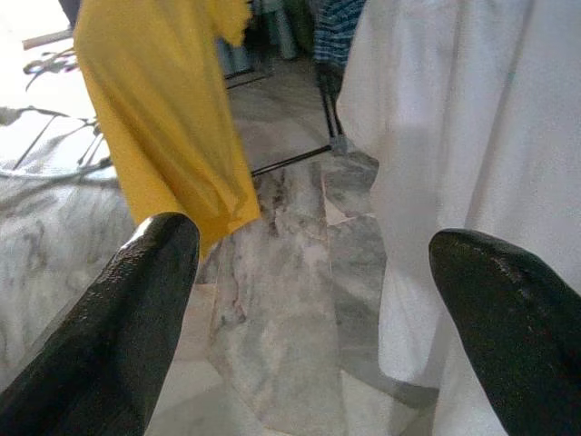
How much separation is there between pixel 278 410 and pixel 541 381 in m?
0.770

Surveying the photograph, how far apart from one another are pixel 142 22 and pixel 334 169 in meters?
0.778

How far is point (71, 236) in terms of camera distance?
1129mm

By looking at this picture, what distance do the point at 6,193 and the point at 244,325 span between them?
1.069 meters

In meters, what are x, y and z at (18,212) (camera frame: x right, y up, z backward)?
(-0.927, 0.019, -1.241)

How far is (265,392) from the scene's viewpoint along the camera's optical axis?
30.07 inches

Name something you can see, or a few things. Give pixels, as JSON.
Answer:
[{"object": "white garment", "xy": [463, 136]}]

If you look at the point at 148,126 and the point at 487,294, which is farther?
the point at 148,126

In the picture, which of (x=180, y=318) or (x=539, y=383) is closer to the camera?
(x=539, y=383)

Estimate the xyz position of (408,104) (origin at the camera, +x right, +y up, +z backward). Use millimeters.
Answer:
(95, 92, -300)

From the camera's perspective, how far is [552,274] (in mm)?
71

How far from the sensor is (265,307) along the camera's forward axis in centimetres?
89.4

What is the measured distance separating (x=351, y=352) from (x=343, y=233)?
1.084 ft

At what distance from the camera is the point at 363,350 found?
0.799 meters

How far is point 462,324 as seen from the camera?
3.42 inches

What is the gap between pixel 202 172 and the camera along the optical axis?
0.674 meters

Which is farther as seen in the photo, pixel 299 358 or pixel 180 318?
pixel 299 358

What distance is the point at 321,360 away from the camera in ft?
2.612
